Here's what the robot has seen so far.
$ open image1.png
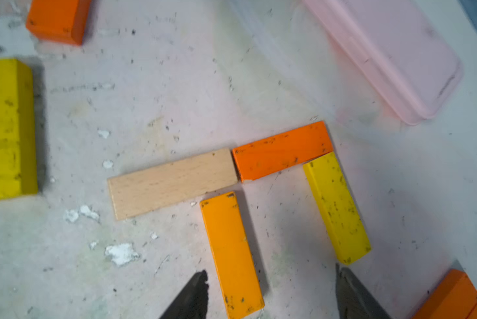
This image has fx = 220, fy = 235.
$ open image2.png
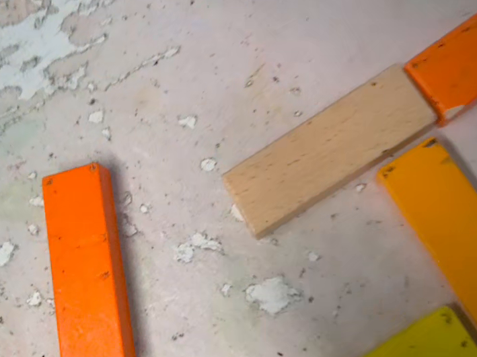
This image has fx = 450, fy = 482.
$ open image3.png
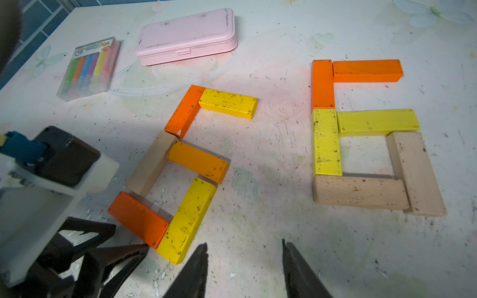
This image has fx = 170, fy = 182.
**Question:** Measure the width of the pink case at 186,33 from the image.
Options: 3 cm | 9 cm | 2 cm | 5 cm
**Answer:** 9 cm

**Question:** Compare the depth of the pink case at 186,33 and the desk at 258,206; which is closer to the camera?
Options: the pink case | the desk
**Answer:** the desk

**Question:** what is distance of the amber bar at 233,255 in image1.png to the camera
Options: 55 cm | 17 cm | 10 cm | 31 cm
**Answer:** 17 cm

